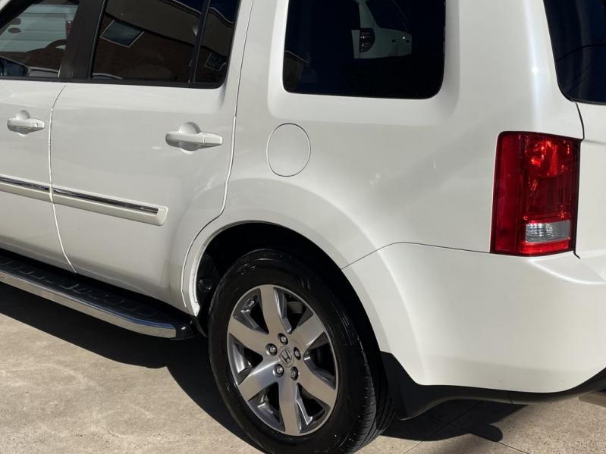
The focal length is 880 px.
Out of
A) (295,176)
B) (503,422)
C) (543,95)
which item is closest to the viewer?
(543,95)

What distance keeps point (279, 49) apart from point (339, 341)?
1.02 m

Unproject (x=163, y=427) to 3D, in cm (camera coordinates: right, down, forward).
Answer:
(-56, 80, 359)

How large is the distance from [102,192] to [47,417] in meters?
0.94

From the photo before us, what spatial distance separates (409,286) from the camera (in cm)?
271

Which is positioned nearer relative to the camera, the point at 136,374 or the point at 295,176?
the point at 295,176

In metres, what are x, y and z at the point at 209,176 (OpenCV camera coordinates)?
(-0.34, -0.18, 3.21)

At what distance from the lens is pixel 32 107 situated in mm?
3954

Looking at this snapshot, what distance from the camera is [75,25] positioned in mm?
3863

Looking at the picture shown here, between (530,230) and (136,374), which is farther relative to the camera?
(136,374)

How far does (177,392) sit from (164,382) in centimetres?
13

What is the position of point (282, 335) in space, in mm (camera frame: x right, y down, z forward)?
(-72, 380, 3144)

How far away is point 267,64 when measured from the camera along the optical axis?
3044 millimetres

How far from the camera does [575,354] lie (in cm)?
258

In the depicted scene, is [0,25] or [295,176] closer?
[295,176]

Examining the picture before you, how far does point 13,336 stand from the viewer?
456 centimetres

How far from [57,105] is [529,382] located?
91.4 inches

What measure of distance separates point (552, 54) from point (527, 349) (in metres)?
0.86

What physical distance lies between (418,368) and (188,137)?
3.94ft

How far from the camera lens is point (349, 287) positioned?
2.89 metres

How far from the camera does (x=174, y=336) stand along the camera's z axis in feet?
11.6

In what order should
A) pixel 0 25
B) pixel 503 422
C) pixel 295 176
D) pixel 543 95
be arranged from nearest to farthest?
pixel 543 95 → pixel 295 176 → pixel 503 422 → pixel 0 25

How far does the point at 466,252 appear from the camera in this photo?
2589 millimetres
